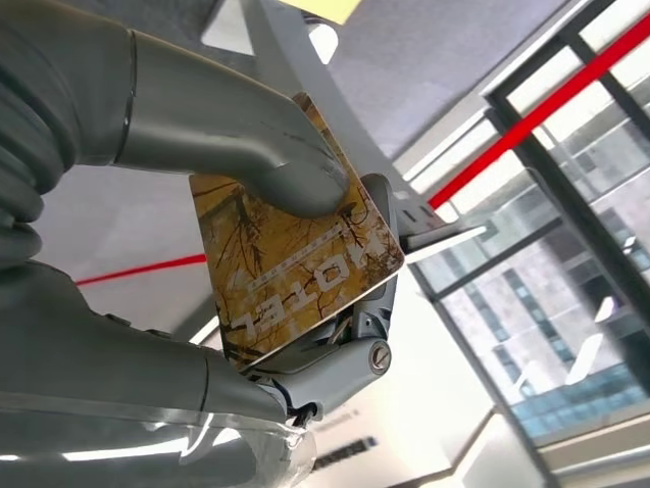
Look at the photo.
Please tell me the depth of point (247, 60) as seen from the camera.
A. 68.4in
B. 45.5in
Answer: A.
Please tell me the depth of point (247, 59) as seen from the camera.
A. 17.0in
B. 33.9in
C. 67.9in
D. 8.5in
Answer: C.
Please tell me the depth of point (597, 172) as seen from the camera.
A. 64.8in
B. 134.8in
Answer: B.
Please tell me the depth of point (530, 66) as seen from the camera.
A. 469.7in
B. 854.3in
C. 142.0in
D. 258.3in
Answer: C.
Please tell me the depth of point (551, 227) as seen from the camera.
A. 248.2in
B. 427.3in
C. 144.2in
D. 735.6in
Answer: C.
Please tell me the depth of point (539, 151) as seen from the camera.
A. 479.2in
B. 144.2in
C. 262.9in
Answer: B.
